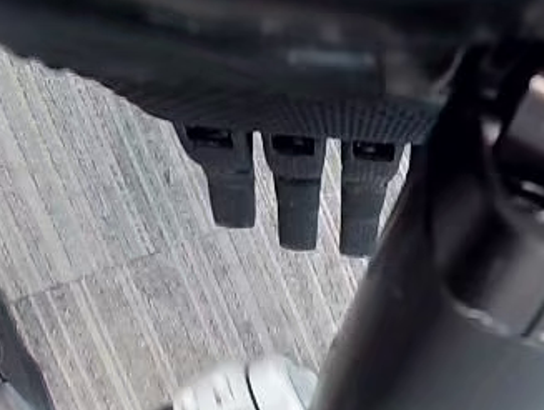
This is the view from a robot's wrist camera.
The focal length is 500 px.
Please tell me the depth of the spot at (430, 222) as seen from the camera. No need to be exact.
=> Its depth is about 2 inches.
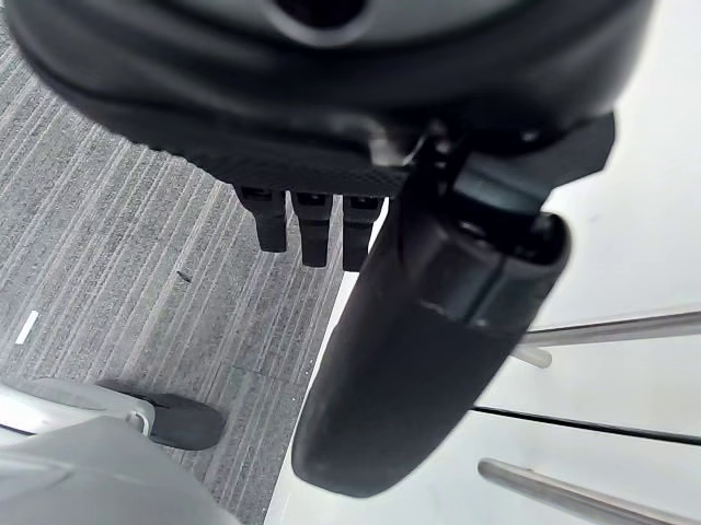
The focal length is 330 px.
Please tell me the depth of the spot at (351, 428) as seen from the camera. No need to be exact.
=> Its depth is about 3 inches.
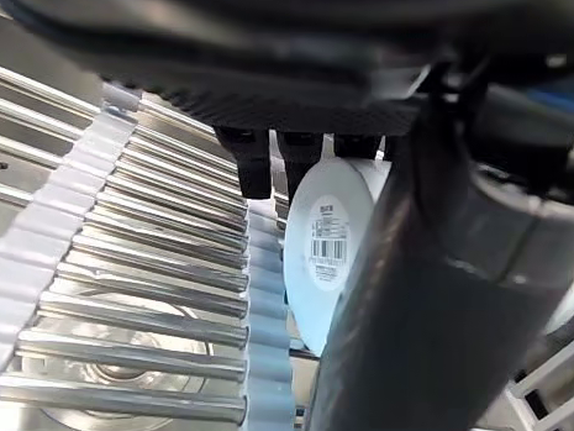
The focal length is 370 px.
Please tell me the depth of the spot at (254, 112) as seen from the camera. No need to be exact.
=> Its depth is about 3 inches.
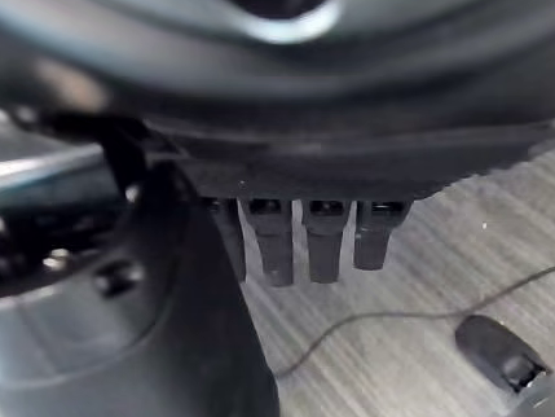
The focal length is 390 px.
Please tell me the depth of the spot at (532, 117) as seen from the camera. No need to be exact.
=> Its depth is about 2 inches.
